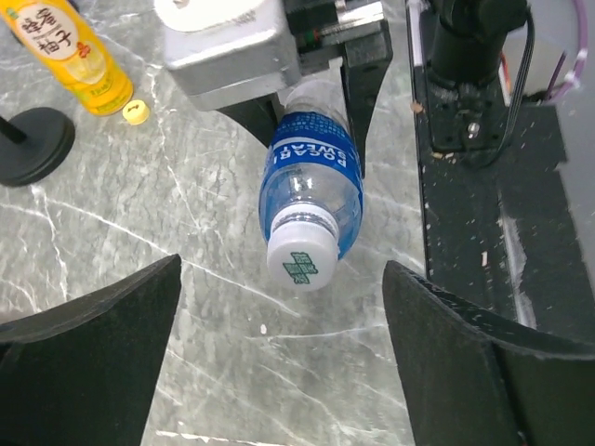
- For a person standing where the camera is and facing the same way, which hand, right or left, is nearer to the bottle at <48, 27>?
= left
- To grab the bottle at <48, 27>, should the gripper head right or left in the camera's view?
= left
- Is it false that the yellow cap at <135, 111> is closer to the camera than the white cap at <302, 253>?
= yes
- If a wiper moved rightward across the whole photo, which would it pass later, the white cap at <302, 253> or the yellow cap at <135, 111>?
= the white cap
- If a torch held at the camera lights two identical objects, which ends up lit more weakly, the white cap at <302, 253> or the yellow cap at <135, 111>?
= the yellow cap
